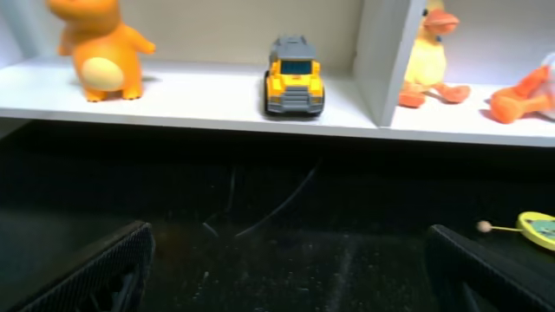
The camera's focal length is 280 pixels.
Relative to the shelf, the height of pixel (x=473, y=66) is 2cm.
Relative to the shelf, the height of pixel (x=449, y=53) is 4cm.
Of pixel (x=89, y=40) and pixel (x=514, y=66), pixel (x=89, y=40) is higher.
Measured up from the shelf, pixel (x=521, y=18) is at 8cm.
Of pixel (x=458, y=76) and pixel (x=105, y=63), pixel (x=105, y=63) is higher.
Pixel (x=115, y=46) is 6cm above the shelf.
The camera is 14cm above the shelf.
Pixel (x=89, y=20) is 9cm above the shelf.
